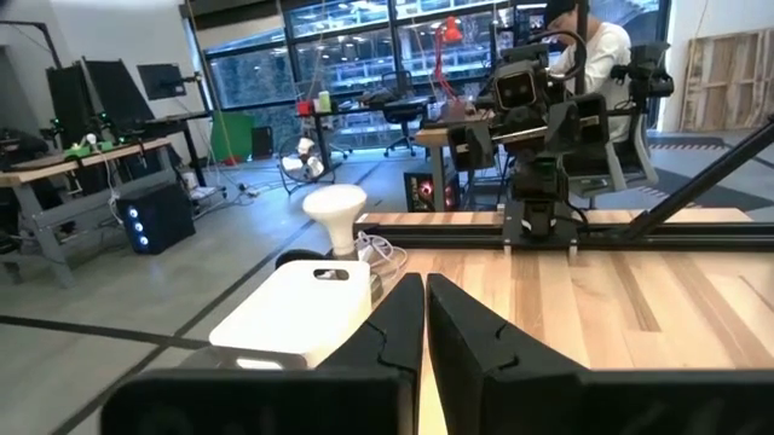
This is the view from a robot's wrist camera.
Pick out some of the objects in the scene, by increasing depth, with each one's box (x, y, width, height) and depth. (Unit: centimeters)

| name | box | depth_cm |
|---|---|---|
| white light bulb | [302, 185, 66, 74] | 53.8 |
| white cutting board | [209, 261, 162, 106] | 59.0 |
| white cable | [356, 232, 52, 51] | 72.5 |
| black computer tower | [404, 163, 57, 50] | 253.4 |
| black monitor | [46, 63, 50, 87] | 306.7 |
| black computer tower | [116, 184, 80, 71] | 319.9 |
| black monitor | [85, 60, 69, 73] | 326.2 |
| wooden pallet | [681, 29, 93, 103] | 358.7 |
| black monitor | [138, 64, 48, 36] | 358.8 |
| office chair | [382, 71, 42, 86] | 426.6 |
| green panel | [212, 112, 42, 50] | 501.6 |
| black computer tower | [252, 127, 23, 34] | 512.8 |

